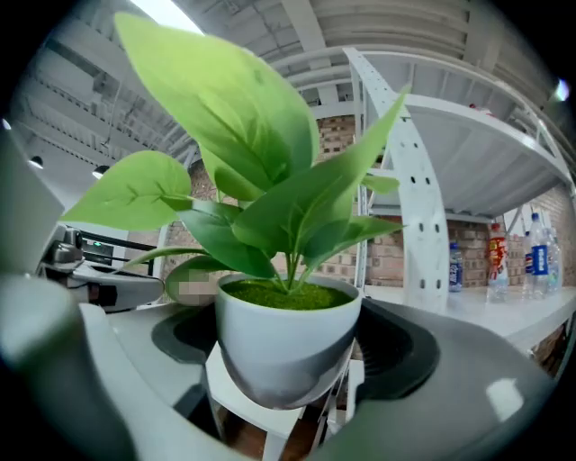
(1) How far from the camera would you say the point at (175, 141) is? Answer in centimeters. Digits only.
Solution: 156.4
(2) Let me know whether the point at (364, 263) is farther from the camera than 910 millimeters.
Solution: Nope.
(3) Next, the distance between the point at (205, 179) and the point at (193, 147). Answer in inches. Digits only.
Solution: 33.6
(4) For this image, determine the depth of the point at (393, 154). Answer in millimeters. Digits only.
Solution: 143
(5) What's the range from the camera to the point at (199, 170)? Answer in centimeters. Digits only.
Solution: 157.1
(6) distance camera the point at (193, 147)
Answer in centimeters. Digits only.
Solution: 163.8
